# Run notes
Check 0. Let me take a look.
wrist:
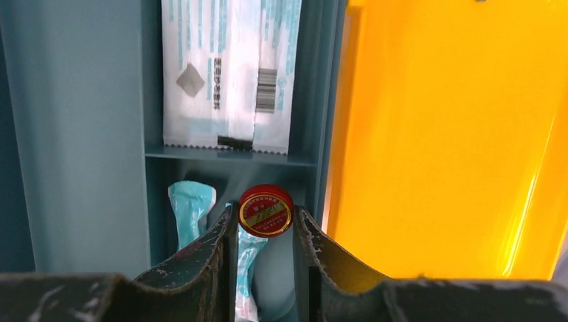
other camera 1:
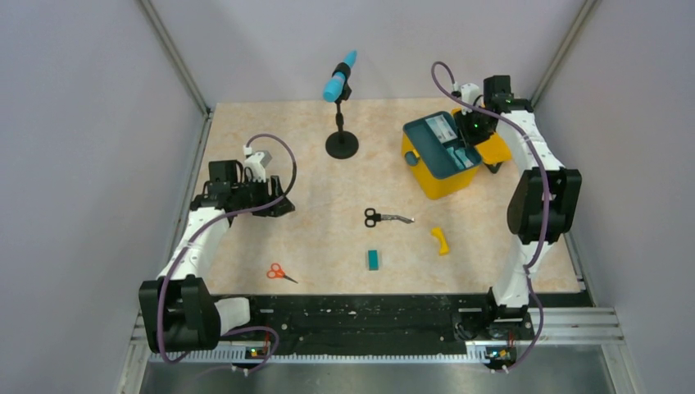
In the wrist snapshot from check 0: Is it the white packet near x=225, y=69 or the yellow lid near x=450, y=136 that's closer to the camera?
The white packet.
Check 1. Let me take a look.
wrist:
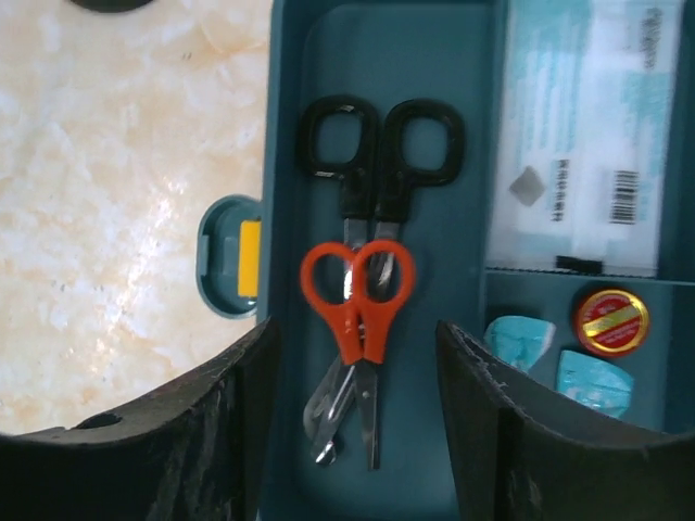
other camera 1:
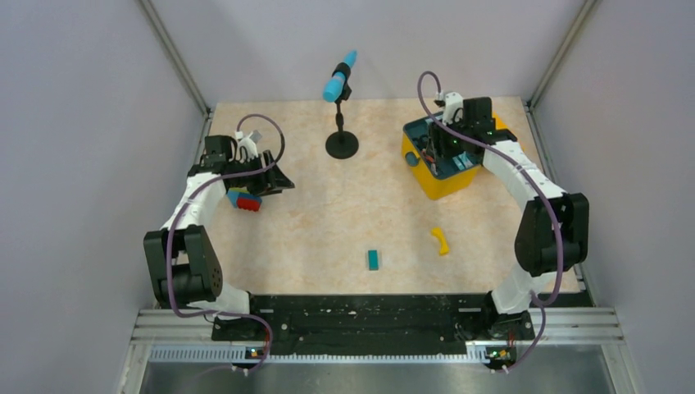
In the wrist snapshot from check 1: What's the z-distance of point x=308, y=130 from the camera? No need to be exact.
About 183 millimeters.
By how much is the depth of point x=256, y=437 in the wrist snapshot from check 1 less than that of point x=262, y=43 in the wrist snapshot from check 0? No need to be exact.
23 millimeters.
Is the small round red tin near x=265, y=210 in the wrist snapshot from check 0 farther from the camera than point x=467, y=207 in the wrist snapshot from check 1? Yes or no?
No.
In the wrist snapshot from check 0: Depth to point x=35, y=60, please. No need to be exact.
About 144 millimeters.
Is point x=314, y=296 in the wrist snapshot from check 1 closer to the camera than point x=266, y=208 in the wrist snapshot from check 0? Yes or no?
No.
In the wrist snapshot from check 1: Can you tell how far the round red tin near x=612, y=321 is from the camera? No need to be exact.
About 166 millimeters.
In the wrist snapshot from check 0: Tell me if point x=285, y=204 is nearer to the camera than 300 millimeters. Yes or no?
Yes.
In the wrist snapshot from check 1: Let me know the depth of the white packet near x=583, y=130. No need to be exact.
About 165 millimeters.
